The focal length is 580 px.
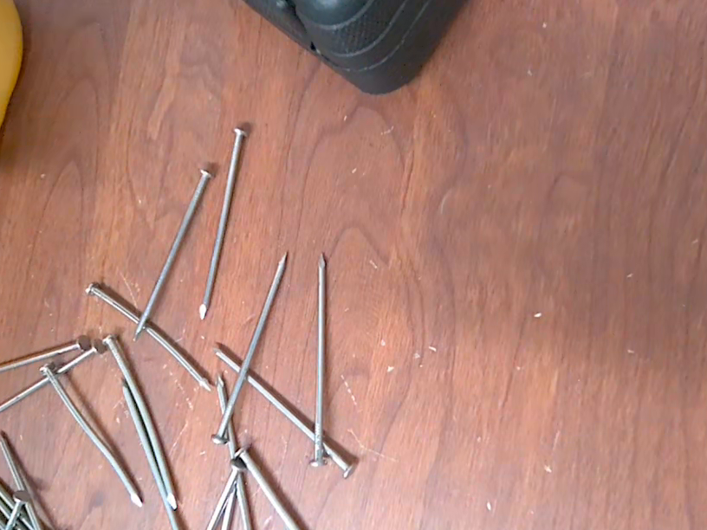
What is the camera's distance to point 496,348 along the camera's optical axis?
200 millimetres

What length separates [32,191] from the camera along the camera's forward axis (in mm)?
280

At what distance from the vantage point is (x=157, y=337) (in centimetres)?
24.4

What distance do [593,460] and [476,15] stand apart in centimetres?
15.0

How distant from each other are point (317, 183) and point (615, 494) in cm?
14.6

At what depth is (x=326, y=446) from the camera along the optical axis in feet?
0.70

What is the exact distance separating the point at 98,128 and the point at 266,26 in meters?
0.09

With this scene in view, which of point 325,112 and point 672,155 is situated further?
point 325,112

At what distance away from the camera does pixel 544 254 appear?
19.8 cm

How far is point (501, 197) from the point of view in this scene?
0.672 feet

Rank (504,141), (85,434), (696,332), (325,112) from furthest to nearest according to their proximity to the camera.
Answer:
(85,434) > (325,112) > (504,141) > (696,332)

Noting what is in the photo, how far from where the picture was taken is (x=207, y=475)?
0.760 ft

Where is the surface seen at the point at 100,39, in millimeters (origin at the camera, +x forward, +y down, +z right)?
(276, -96, -117)

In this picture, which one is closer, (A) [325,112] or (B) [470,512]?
(B) [470,512]

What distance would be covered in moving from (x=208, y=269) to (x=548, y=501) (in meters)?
0.15

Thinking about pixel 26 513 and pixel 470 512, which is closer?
pixel 470 512

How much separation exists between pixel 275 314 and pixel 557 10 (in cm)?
14.4

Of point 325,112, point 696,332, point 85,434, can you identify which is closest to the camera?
point 696,332

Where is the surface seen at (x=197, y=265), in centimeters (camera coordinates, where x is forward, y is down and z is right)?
(24.4, 0.1, -6.5)

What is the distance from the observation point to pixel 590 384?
188mm

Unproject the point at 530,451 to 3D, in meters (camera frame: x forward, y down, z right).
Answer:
(0.192, 0.058, 0.059)

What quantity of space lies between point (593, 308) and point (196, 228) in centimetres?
15.8

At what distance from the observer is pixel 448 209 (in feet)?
0.69
